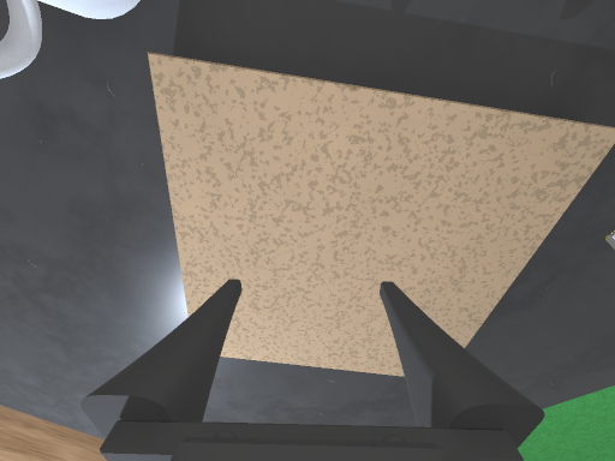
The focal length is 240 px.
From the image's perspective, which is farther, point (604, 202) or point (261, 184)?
point (604, 202)

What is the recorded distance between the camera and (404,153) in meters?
0.134

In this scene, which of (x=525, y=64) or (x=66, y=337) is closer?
(x=525, y=64)

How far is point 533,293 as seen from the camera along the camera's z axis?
0.695 ft

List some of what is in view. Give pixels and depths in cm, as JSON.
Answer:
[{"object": "box", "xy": [353, 205], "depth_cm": 15.0}]

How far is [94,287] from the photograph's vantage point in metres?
0.223

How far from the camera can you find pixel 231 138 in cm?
13.3

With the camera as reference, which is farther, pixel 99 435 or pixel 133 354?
pixel 99 435

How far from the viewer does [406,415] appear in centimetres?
32.3

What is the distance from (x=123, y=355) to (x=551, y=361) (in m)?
0.478

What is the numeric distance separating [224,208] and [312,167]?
0.063 m

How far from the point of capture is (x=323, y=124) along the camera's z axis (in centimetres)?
12.8

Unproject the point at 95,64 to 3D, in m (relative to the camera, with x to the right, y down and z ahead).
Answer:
(-0.123, -0.096, 0.137)

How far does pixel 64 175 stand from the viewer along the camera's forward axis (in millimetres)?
171

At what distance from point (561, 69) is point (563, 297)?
0.191 metres

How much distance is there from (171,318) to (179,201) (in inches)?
5.95

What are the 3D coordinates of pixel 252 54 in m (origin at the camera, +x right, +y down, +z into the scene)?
(-0.031, -0.099, 0.133)

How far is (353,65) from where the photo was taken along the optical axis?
134 millimetres
